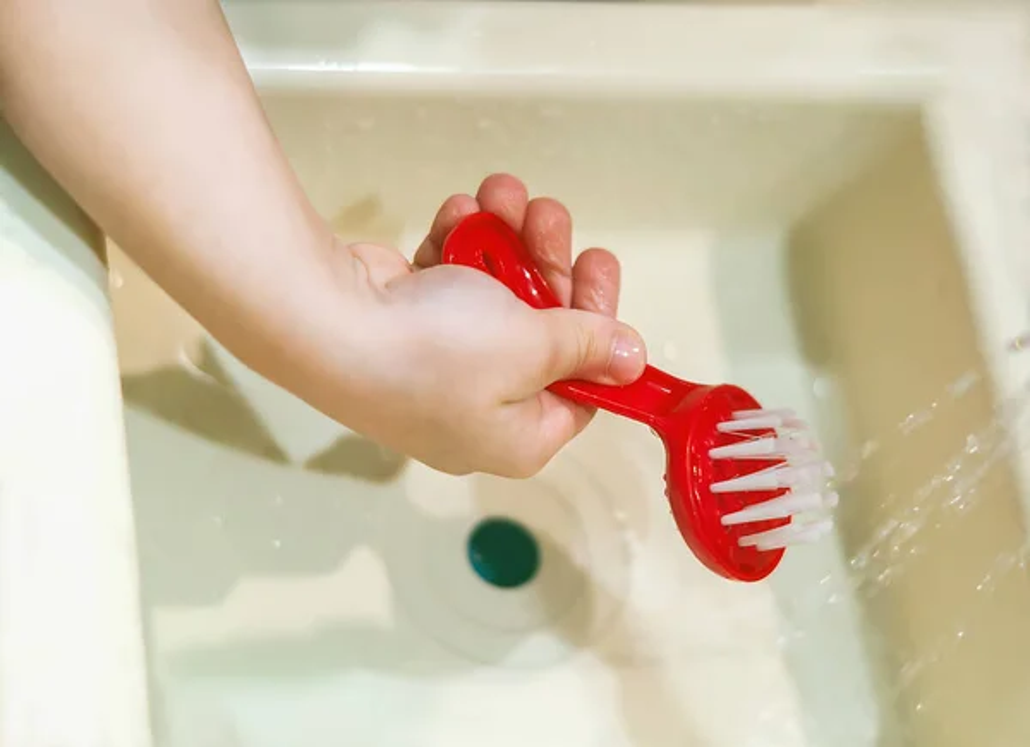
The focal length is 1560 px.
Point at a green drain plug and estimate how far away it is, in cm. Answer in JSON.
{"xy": [503, 553], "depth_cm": 66.5}
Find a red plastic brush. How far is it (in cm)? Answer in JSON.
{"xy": [701, 437], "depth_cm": 56.6}
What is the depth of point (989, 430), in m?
0.60
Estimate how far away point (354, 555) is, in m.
0.65
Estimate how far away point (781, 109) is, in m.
0.64
